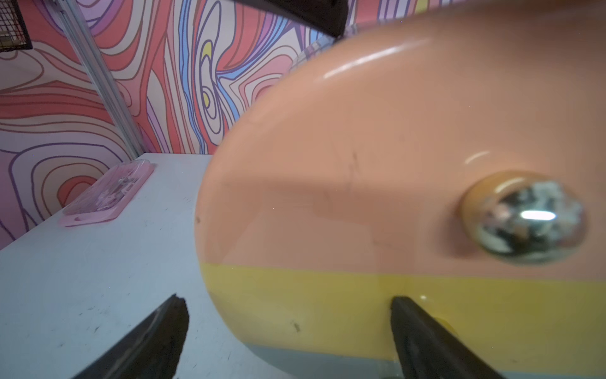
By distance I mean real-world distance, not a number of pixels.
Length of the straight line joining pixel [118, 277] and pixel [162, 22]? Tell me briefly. Roughly 496mm in a straight line.
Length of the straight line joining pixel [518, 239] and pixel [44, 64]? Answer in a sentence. That's roughly 756mm.
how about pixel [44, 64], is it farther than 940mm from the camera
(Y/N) N.
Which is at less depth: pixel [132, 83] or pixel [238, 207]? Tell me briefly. Closer: pixel [238, 207]
